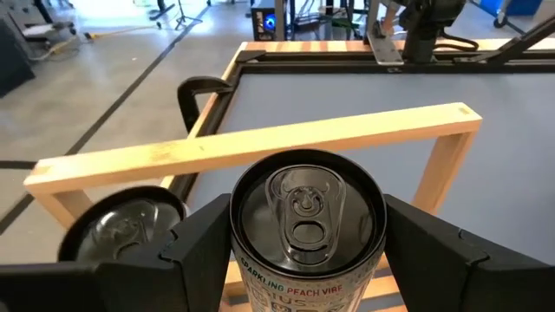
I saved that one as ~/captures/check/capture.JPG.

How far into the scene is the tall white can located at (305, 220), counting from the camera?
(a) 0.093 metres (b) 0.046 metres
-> (a) 0.093 metres
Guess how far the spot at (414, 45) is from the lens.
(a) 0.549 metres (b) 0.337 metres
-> (a) 0.549 metres
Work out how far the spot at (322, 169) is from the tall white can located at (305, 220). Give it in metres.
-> 0.022 metres.
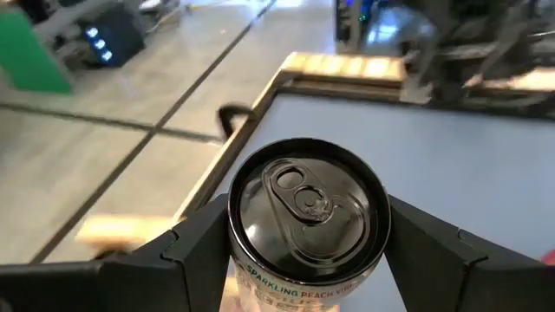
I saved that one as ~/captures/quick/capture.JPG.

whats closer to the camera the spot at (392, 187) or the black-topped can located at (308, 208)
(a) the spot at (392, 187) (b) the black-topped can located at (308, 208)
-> (b) the black-topped can located at (308, 208)
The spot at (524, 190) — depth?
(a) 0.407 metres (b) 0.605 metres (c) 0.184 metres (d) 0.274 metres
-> (a) 0.407 metres
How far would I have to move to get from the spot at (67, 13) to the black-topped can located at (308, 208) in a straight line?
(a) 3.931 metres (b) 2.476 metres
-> (a) 3.931 metres
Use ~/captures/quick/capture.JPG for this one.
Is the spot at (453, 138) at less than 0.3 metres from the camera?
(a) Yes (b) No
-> (b) No
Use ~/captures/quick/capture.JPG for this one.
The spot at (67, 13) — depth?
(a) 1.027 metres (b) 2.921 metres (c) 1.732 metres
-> (b) 2.921 metres
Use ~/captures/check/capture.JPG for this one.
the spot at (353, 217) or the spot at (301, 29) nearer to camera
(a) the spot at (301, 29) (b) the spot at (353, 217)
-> (b) the spot at (353, 217)
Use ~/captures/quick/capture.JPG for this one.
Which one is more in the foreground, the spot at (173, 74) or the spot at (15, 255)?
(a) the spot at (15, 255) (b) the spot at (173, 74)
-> (a) the spot at (15, 255)
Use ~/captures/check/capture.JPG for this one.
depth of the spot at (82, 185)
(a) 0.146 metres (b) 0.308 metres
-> (a) 0.146 metres
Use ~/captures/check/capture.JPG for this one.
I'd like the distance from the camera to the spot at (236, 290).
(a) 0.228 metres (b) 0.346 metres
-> (a) 0.228 metres
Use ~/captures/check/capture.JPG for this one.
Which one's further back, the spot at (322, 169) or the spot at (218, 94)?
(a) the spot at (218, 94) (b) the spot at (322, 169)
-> (a) the spot at (218, 94)
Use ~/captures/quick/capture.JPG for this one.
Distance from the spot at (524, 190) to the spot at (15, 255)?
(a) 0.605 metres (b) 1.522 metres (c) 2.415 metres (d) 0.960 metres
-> (c) 2.415 metres
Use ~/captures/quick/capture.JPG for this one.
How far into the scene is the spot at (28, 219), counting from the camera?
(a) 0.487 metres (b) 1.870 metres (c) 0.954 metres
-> (b) 1.870 metres
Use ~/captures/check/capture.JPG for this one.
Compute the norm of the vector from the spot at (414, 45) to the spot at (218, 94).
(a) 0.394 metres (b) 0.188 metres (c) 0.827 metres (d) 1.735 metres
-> (a) 0.394 metres
